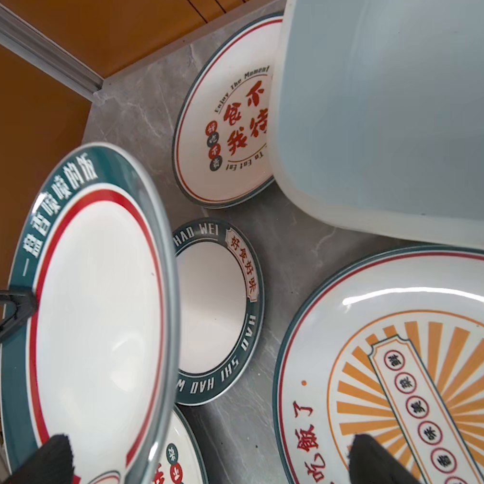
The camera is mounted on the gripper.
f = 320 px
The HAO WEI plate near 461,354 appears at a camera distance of 194 mm.
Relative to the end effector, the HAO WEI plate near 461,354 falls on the right.
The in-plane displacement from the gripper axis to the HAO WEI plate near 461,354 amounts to 154 mm right and 44 mm down.
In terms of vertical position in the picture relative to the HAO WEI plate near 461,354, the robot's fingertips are further down.
